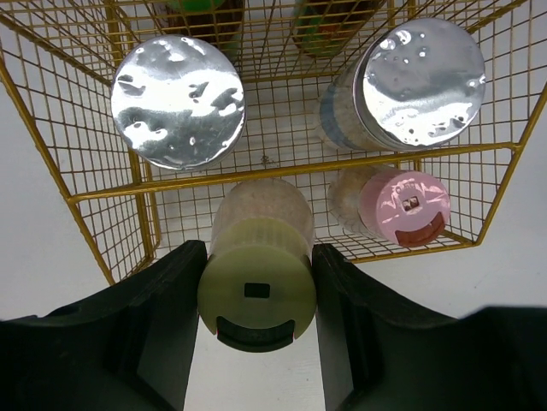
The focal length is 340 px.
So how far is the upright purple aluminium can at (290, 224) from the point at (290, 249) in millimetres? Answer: No upright purple aluminium can in view.
Locate the yellow-green cap with one point. Answer: (257, 295)
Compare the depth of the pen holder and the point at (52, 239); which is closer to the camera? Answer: Not visible.
